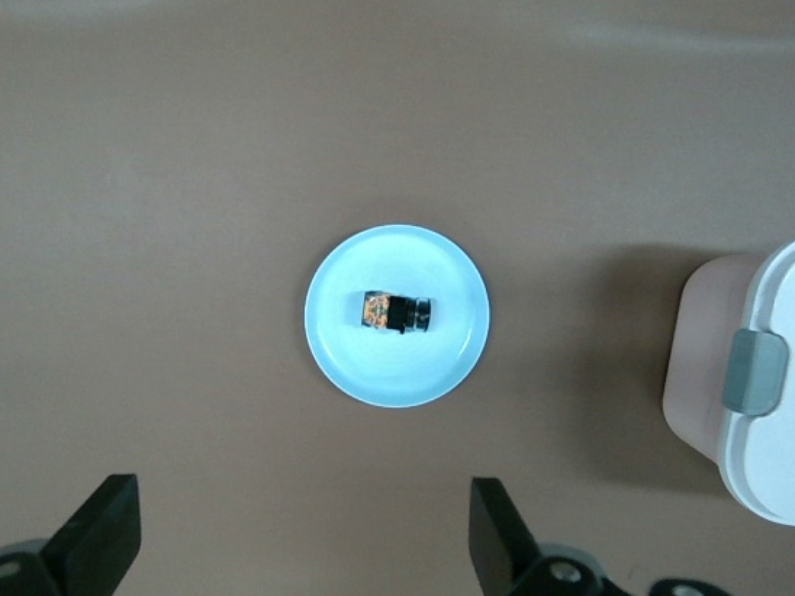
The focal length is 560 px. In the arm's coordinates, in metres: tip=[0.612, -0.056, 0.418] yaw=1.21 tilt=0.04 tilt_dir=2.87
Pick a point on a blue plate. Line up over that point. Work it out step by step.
Blue plate: pixel (395, 373)
Spot straight below the gripper: (332, 335)
Gap right in the image ≈ 0.065 m
Gap up in the image ≈ -0.041 m
Image right, in the arm's axes = (cos(yaw), sin(yaw)) = (cos(1.21), sin(1.21)) = (0.353, 0.936)
Image up, in the arm's axes = (-sin(yaw), cos(yaw)) = (-0.936, 0.353)
Move = gap right × image right + gap up × image up = 0.065 × (0.353, 0.936) + (-0.041) × (-0.936, 0.353) = (0.061, 0.046) m
Target = tip + move = (0.612, -0.056) + (0.061, 0.046) = (0.673, -0.010) m
Distance to move = √(0.061² + 0.046²) = 0.076 m
Lined up before moving (within 0.02 m)? 0.076 ≥ 0.02, so no
